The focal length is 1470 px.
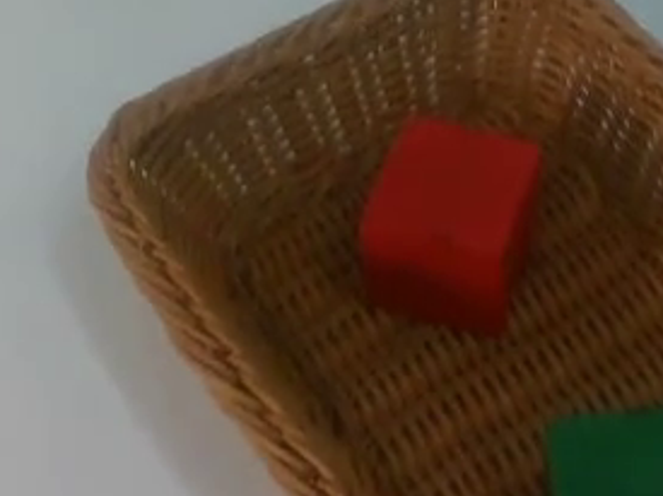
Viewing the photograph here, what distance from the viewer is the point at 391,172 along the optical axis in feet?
1.593

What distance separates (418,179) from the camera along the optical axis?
483 millimetres

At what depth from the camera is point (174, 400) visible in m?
0.518

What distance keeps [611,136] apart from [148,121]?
164 millimetres

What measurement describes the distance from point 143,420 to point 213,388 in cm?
7.7

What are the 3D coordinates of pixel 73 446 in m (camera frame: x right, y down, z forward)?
(-0.087, 0.068, 0.511)

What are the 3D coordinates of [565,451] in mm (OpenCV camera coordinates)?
(67, 59, 421)

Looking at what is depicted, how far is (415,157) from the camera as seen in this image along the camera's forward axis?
0.489 meters

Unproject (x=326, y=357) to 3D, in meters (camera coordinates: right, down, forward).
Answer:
(-0.002, 0.038, 0.507)

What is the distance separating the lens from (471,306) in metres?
0.491

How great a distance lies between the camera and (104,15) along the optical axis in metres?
0.636

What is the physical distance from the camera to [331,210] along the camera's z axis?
1.783 feet

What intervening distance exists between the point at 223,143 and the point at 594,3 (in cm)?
14.1

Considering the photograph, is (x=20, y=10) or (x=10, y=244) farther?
(x=20, y=10)

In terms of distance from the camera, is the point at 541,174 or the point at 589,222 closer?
the point at 541,174

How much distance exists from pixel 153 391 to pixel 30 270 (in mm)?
74

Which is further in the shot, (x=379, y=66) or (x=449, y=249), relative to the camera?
(x=379, y=66)

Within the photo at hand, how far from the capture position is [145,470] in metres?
0.503

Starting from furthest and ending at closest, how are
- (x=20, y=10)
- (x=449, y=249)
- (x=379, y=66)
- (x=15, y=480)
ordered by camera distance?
1. (x=20, y=10)
2. (x=379, y=66)
3. (x=15, y=480)
4. (x=449, y=249)

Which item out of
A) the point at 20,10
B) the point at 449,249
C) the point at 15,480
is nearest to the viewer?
the point at 449,249

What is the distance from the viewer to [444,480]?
475mm

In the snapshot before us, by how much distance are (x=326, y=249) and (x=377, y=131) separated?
0.175ft

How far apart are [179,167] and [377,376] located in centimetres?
10.1
